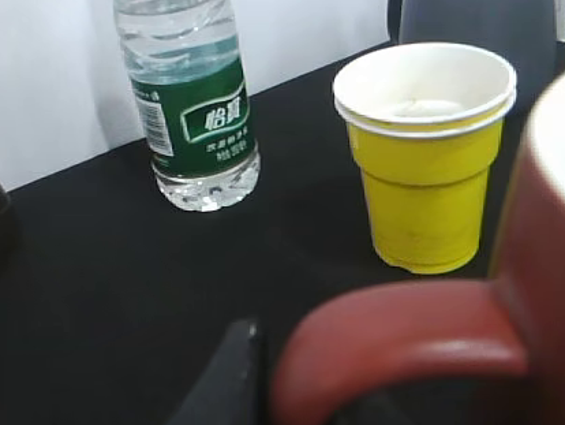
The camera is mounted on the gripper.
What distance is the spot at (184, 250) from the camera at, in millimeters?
341
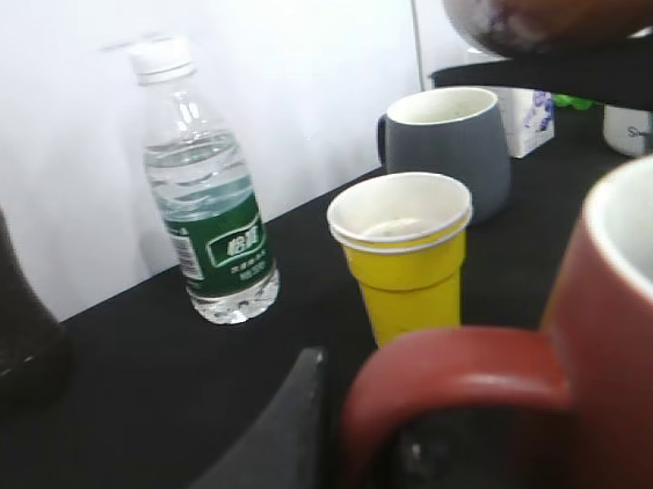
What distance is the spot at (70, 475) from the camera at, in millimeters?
287
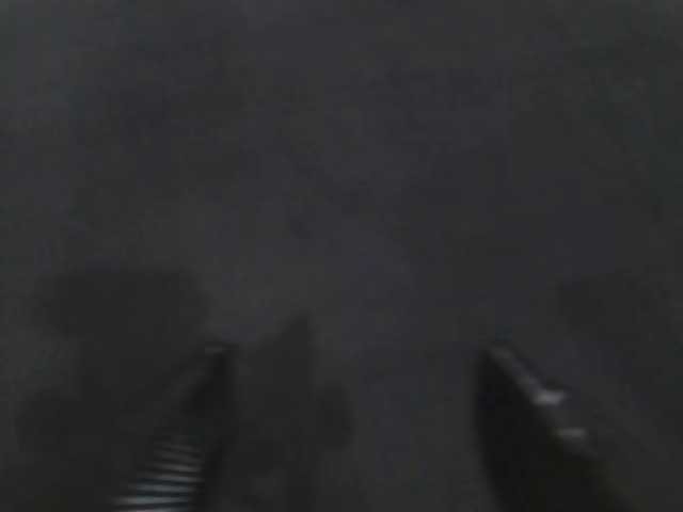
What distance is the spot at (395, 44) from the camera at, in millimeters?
356
